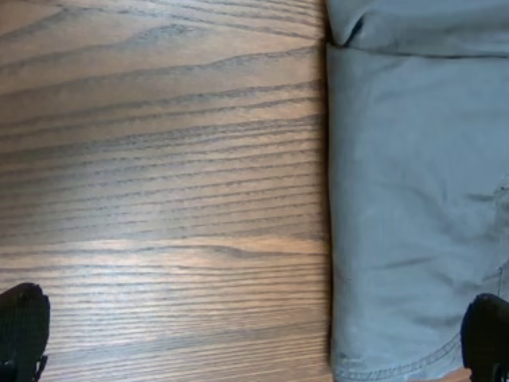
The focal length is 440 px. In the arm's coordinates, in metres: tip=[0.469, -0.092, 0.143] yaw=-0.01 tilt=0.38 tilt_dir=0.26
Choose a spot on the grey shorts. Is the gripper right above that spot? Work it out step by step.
Grey shorts: pixel (502, 91)
Where the gripper would land: (153, 123)
Error right in the picture ≈ 0.228 m
Error up in the picture ≈ 0.002 m
Picture right, in the arm's axes = (cos(yaw), sin(yaw)) = (cos(-0.01), sin(-0.01)) = (1.000, -0.010)
Picture up, in the arm's axes = (-sin(yaw), cos(yaw)) = (0.010, 1.000)
Move = error right × picture right + error up × picture up = 0.228 × (1.000, -0.010) + 0.002 × (0.010, 1.000) = (0.228, 0.000) m
Target = tip + move = (0.469, -0.092) + (0.228, 0.000) = (0.697, -0.092) m
Distance to move = √(0.228² + 0.000²) = 0.228 m
Lined up (within 0.02 m)? 0.228 ≥ 0.02, so no
